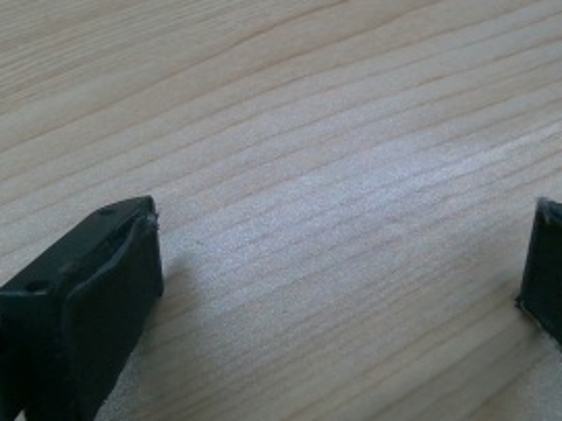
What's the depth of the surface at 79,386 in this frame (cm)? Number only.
7
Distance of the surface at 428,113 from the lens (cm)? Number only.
13
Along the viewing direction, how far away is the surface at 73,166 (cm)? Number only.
12
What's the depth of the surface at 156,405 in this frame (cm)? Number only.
10
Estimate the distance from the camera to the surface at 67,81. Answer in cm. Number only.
13
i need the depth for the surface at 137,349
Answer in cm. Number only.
10
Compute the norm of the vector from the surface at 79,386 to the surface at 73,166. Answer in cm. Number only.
7
